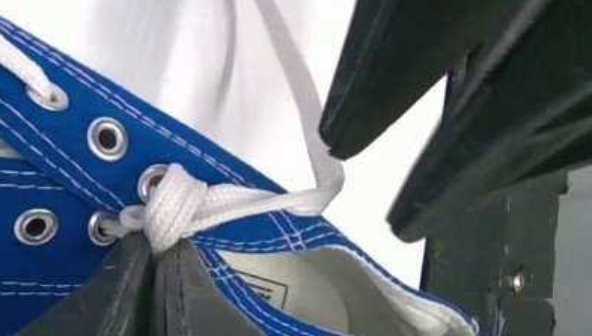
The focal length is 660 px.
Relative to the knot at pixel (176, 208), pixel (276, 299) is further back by 0.06 m.
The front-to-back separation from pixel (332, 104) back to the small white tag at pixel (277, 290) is 0.04 m.
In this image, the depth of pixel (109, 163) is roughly 0.14 m.
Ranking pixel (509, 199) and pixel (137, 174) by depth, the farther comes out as pixel (509, 199).
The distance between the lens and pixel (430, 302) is 0.19 m.
